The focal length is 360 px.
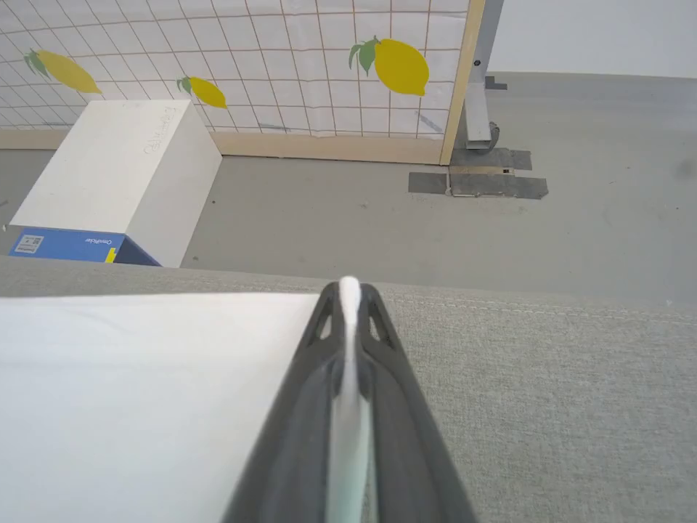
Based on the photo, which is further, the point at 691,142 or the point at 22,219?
the point at 691,142

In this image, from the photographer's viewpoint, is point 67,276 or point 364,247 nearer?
point 67,276

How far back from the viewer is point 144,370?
0.595ft

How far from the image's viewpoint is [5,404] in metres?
0.177

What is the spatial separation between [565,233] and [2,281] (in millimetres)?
707

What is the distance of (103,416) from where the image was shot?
0.557ft

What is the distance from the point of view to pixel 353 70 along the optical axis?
54.2 centimetres

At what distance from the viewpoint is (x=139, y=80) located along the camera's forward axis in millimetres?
607

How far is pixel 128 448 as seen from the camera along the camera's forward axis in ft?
0.528

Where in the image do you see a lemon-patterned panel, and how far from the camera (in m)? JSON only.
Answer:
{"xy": [235, 58], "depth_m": 0.548}

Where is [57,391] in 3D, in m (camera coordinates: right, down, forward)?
(-0.151, 0.068, 0.179)

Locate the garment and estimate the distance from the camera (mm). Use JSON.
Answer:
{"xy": [77, 392], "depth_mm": 178}

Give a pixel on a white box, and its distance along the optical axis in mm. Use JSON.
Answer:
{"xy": [120, 181], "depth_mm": 558}

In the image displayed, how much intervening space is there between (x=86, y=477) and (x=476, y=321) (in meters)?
0.209

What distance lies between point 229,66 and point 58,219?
1.183 feet

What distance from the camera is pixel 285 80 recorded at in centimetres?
57.4

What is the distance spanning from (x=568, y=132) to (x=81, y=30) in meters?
0.867

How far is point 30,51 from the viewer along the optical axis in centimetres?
57.5

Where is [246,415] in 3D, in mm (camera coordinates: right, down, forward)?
(-46, 71, 162)

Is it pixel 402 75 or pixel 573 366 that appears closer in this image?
pixel 573 366
